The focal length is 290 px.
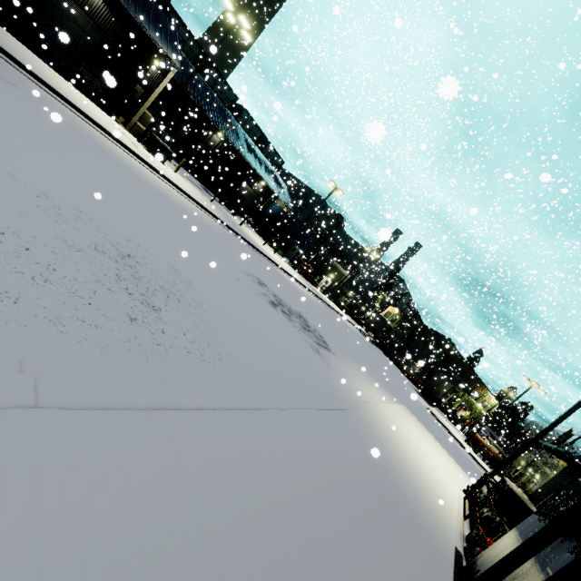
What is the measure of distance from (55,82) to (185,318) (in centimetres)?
1531

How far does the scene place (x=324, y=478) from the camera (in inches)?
192

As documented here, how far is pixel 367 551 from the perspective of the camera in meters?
4.25

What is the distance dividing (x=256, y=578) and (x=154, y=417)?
1817 mm

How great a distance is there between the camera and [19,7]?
18.8 meters

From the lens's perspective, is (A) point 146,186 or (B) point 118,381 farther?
(A) point 146,186

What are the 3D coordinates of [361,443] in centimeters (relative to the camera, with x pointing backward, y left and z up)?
(-754, -185, -397)

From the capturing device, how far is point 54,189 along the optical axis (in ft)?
20.0

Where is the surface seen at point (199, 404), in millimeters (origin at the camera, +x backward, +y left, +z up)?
(-3871, 1216, -1518)

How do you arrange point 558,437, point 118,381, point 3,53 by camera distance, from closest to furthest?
point 118,381
point 3,53
point 558,437

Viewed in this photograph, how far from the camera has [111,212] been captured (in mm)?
7406

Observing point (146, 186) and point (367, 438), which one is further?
point (146, 186)

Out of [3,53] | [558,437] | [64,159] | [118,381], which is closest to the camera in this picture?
[118,381]

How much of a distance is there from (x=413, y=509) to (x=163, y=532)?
6653 millimetres

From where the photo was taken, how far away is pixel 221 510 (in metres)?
2.95

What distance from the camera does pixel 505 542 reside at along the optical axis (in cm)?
599

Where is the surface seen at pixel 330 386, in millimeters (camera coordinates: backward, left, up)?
(-10461, -1455, -3449)

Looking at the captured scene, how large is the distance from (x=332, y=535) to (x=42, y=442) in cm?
370

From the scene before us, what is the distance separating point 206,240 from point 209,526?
1195 cm

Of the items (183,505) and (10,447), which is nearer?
(10,447)

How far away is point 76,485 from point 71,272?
3352 millimetres

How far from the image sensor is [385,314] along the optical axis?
61.1 meters

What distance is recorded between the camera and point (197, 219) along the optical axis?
15.6 meters
